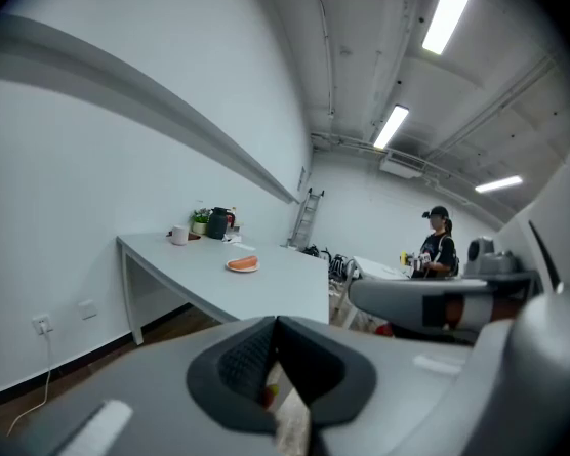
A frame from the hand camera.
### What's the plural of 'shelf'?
Shelves

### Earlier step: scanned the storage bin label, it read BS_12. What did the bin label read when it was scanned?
BS_12

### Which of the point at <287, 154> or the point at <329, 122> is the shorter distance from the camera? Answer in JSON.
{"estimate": "point at <287, 154>"}

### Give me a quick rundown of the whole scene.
It's an indoor room with plain walls, strip lights on the ceiling and a long table holding a mug, a potted plant, a dark jug and a plate with something orange on it. A person in a cap stands on the right, and a ladder leans near the back wall. Parts of the robot fill the foreground.

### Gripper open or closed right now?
Closed, tips together

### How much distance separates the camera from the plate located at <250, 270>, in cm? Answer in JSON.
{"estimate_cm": 62.2}

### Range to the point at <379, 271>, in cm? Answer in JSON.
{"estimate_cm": 127.2}

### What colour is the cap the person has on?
The person's cap is black.

